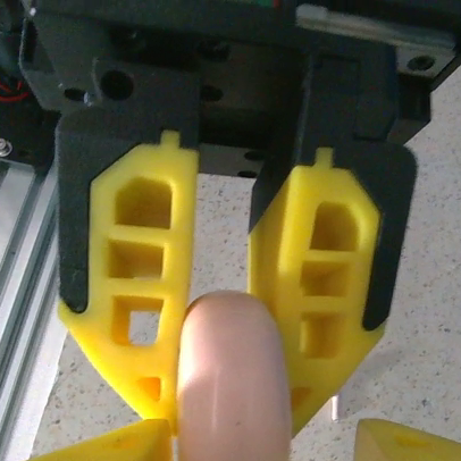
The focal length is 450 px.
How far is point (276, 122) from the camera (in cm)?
11.2
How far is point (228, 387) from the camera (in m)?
0.08
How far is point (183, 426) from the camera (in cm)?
7.9
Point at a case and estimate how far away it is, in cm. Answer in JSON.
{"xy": [233, 419], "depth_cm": 7.4}
